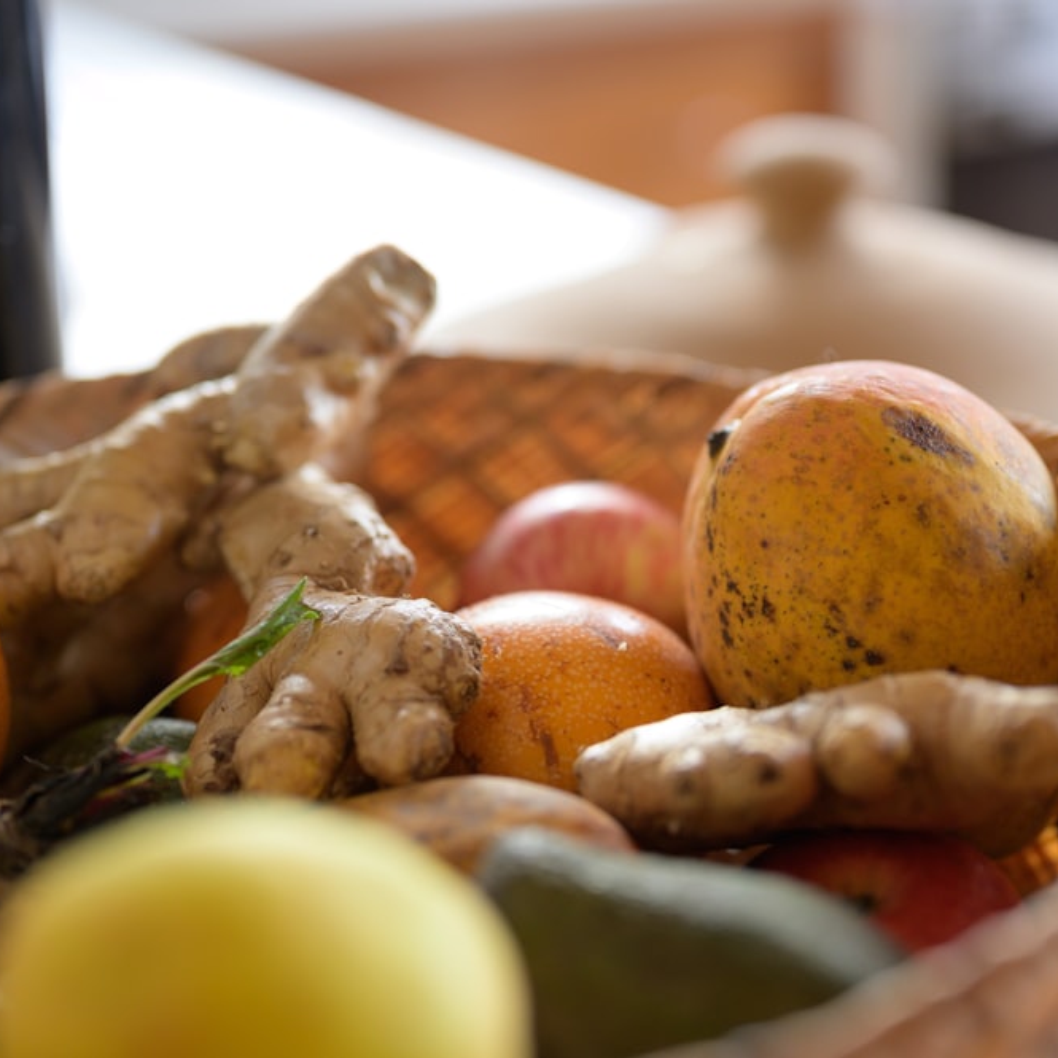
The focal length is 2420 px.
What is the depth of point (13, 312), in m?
0.684
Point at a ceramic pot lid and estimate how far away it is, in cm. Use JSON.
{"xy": [944, 325], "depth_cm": 81.3}
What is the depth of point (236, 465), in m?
0.587
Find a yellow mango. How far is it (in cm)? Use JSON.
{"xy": [872, 538], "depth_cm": 50.3}
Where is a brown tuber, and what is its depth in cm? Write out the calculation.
Pixel: (244, 524)
Edge pixels: (24, 748), (392, 247)
Span in the image = sqrt((392 - 24)^2 + (748 - 247)^2) = 622 px
Real span ≈ 14.9 cm
Distance = focal length * real span / span in the image = 2420 * 14.9 / 622 = 58.0 cm
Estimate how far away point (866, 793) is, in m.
0.454
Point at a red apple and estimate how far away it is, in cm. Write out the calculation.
Pixel: (899, 879)
Edge pixels: (759, 853), (1014, 904)
Span in the image = sqrt((1014 - 759)^2 + (904 - 853)^2) = 260 px
Real span ≈ 5.0 cm
Distance = focal length * real span / span in the image = 2420 * 5.0 / 260 = 46.5 cm
